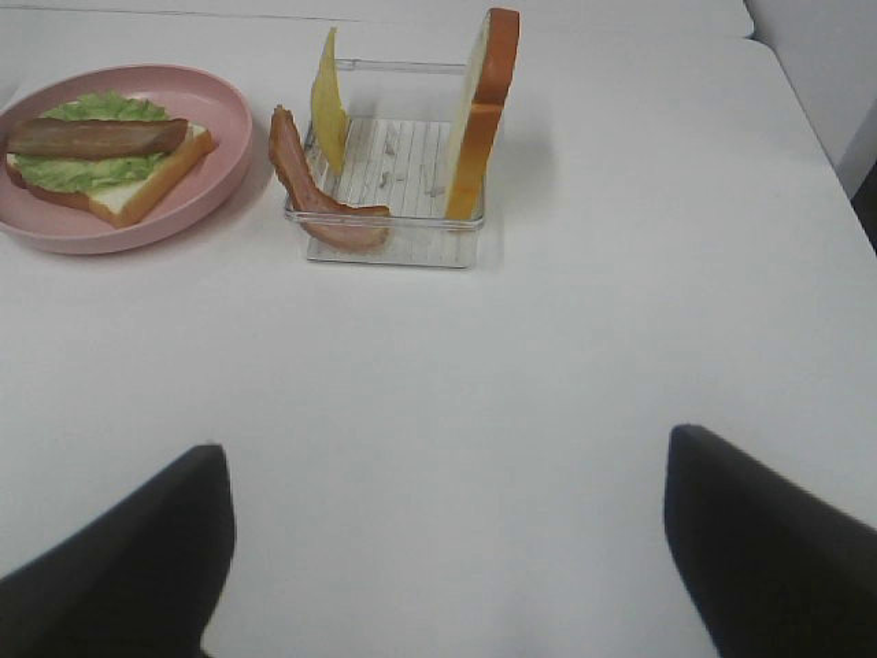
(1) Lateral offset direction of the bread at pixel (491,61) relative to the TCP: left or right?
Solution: right
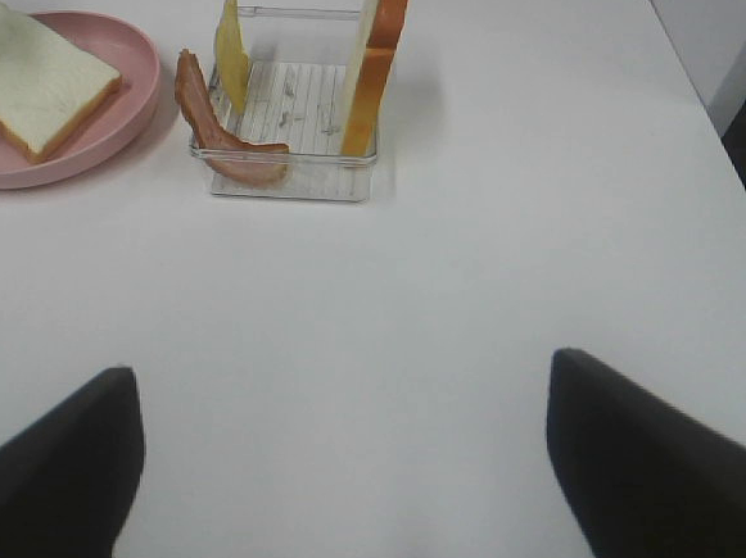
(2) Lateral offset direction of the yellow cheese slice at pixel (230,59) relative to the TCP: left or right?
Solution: left
